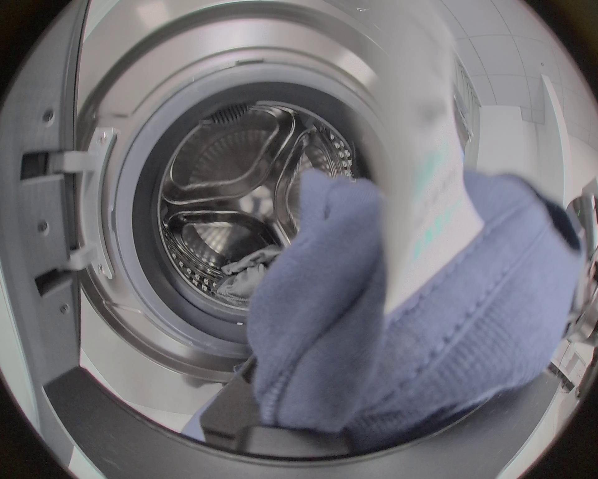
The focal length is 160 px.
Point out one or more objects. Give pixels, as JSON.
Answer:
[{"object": "white tag", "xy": [429, 205]}, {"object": "blue cloth", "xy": [374, 348]}]

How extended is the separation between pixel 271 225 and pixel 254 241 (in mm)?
69

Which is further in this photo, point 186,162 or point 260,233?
point 260,233

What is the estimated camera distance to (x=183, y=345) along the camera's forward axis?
14.5 centimetres

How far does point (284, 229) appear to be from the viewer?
457mm

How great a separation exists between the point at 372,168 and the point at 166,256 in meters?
0.285

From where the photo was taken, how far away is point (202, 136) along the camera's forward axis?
30.5 cm

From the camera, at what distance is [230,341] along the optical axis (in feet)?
0.573

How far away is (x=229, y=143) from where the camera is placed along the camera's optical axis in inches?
13.06

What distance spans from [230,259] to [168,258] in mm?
280

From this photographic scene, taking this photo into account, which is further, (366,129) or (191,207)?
(191,207)

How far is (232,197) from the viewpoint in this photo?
37.2cm

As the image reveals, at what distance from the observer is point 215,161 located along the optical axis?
0.334 meters

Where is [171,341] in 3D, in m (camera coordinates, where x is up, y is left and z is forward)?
(-0.121, 0.148, 0.139)

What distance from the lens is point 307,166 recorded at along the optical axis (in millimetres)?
426

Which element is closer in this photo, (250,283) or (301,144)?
(250,283)

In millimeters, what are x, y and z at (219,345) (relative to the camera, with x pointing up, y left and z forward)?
(-129, 95, 163)

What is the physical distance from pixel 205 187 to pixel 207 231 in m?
0.118
